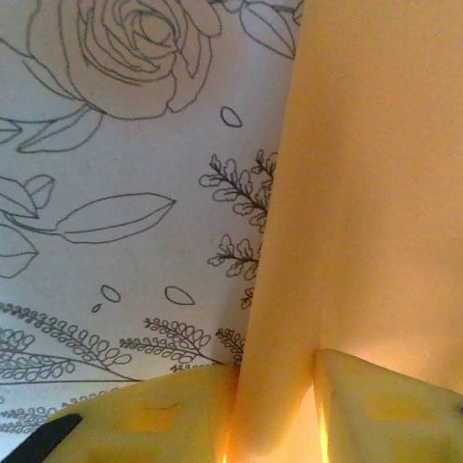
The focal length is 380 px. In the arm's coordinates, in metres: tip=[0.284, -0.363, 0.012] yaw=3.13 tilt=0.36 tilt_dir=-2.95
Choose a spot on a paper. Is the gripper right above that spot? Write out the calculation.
Paper: at (414, 174)
Spot straight below the gripper: (270, 369)
Error right in the picture ≈ 0.035 m
Error up in the picture ≈ 0.046 m
Picture right, in the arm's axes = (cos(yaw), sin(yaw)) = (cos(3.13), sin(3.13)) = (-1.000, 0.012)
Picture up, in the arm's axes = (-sin(yaw), cos(yaw)) = (-0.012, -1.000)
Move = error right · picture right + error up · picture up = 0.035 · (-1.000, 0.012) + 0.046 · (-0.012, -1.000) = (-0.036, -0.046) m
Goal = tip + move = (0.284, -0.363) + (-0.036, -0.046) = (0.248, -0.409) m
Length of the move = √((-0.036)² + (-0.046)²) = 0.058 m
Lined up (within 0.02 m)? 0.058 ≥ 0.02, so no
